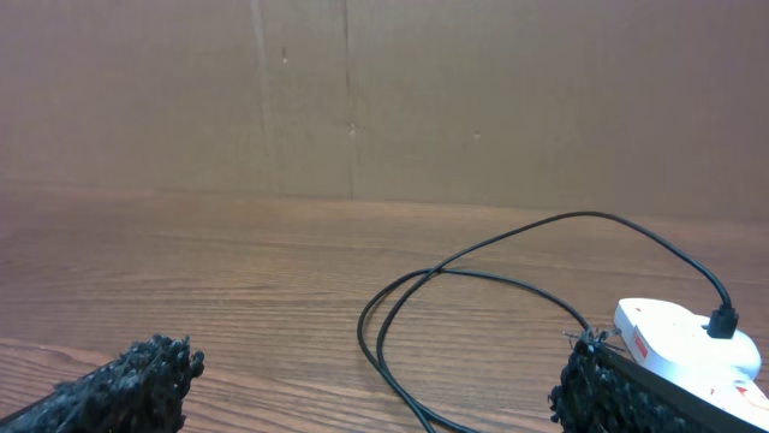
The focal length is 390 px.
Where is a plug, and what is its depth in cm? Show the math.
Location: (722, 326)
Endpoints: (719, 338), (727, 307)
Size in the image = sqrt((727 - 719)**2 + (338 - 307)**2) = 32 px
Actual size ~ 2.3 cm
Distance from the camera = focal length * actual size / size in the image = 390 * 2.3 / 32 = 28.0 cm
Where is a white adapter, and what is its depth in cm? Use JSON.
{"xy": [709, 365], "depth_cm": 25.6}
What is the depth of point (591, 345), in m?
0.086
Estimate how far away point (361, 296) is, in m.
0.415
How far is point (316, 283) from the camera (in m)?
0.438
